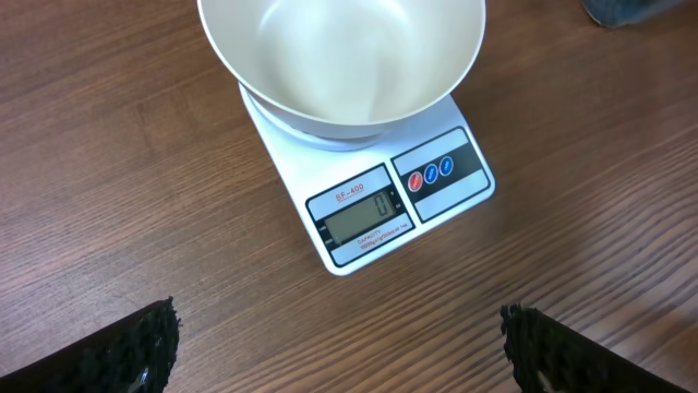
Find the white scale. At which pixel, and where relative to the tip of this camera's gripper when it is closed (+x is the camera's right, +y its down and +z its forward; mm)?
(398, 202), offset (38, -30, 173)

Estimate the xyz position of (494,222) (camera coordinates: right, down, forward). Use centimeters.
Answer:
(12.1, 2.1, 29.5)

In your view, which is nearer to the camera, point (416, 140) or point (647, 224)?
point (416, 140)

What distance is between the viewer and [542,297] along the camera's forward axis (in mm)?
287

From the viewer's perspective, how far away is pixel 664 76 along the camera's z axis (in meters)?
0.347

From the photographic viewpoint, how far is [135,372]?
7.9 cm

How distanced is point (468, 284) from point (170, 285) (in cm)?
22.6

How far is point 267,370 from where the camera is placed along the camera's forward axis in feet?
0.827

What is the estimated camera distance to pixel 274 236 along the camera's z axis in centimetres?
27.1

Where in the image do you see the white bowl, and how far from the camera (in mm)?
[338,55], 264 mm

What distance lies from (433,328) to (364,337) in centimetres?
5.4

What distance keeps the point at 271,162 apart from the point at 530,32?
0.276 m

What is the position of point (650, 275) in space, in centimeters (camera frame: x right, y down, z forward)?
(26.1, 6.8, 30.3)

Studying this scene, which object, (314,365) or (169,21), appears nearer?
(314,365)

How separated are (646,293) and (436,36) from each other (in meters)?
0.279

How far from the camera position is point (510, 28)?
335 mm

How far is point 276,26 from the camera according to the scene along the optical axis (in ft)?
0.830

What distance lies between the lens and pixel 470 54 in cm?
20.5

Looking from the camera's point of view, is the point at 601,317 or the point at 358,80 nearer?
the point at 358,80
